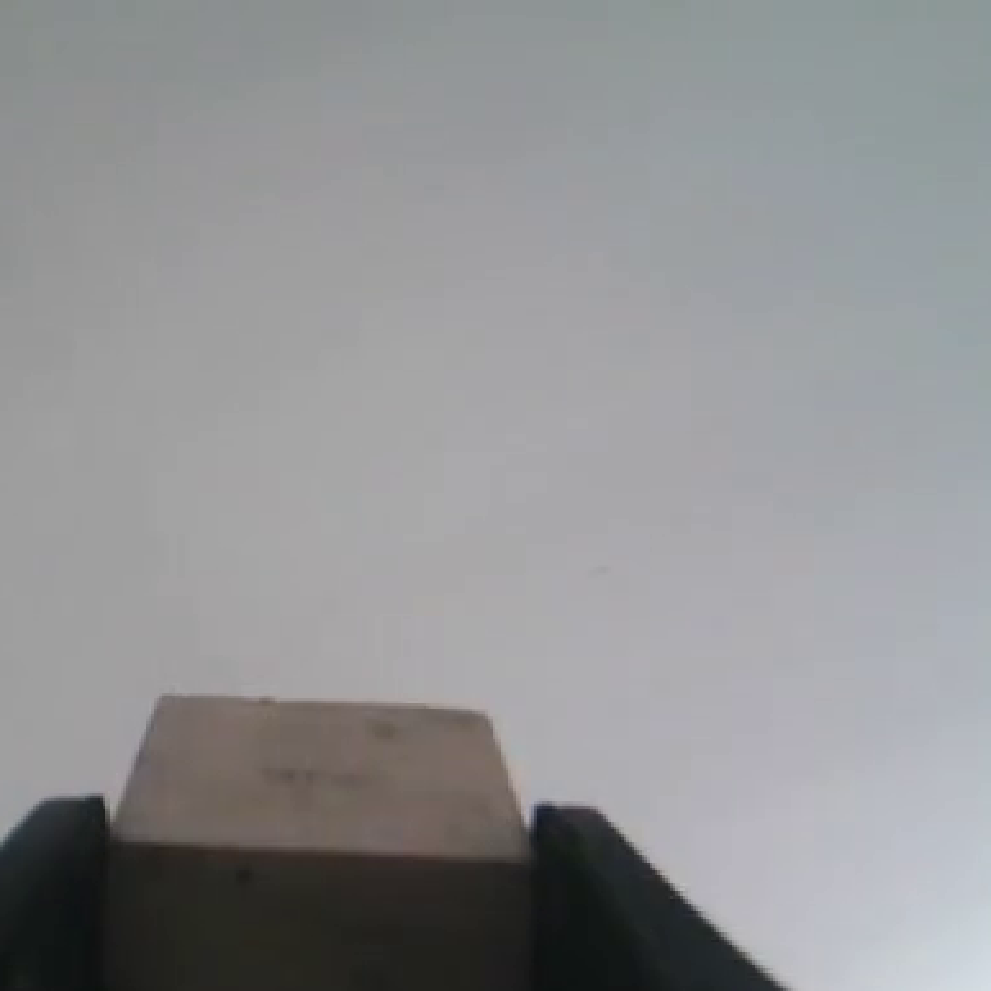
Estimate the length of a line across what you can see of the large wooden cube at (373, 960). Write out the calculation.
True size ≈ 3.6 cm
Edges: (105, 953), (523, 965)
Size in pixels = sqrt((523 - 105)^2 + (965 - 953)^2) = 418 px
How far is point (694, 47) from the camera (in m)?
0.39
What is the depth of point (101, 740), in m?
0.54
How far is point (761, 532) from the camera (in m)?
0.46
